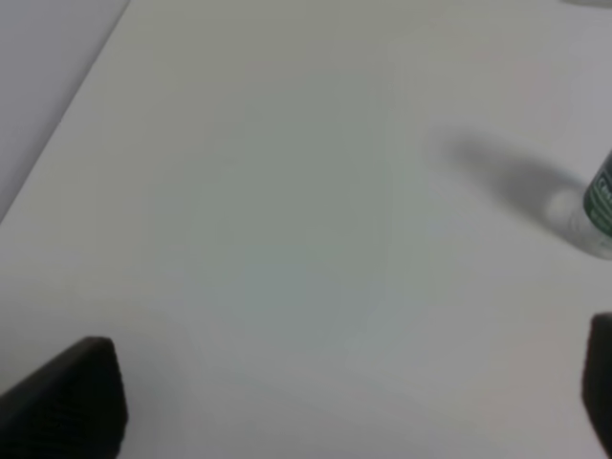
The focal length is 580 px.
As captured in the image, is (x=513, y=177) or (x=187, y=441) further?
(x=513, y=177)

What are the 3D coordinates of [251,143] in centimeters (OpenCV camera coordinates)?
(-4.6, -6.9, 49.3)

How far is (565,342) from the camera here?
390mm

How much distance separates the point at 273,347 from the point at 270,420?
1.87 inches

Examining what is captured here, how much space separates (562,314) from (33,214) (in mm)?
391

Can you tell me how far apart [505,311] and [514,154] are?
15.6cm

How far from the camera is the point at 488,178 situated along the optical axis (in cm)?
47.8

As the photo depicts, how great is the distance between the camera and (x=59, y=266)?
416 mm

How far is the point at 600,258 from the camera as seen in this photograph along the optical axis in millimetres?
433

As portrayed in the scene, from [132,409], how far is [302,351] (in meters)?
0.110

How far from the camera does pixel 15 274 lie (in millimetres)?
411

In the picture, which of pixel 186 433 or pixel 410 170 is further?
pixel 410 170

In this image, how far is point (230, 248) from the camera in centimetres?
43.0

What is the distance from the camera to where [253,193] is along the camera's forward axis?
461 millimetres

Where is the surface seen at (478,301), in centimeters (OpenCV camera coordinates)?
(12.1, 5.3, 40.8)

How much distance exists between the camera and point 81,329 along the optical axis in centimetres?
38.6

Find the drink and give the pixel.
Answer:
(601, 205)
